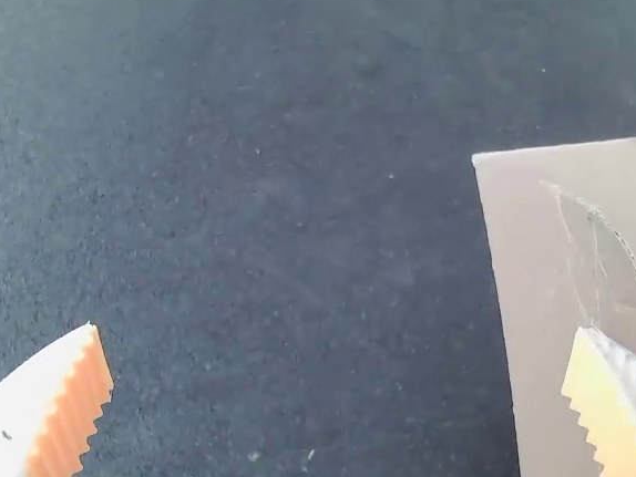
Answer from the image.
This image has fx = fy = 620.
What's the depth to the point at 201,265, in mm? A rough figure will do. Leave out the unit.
302

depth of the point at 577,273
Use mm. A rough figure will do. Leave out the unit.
181

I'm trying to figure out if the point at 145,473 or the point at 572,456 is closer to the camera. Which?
point at 572,456

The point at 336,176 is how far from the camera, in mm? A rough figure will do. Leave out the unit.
327

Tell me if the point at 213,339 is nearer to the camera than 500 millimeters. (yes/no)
yes

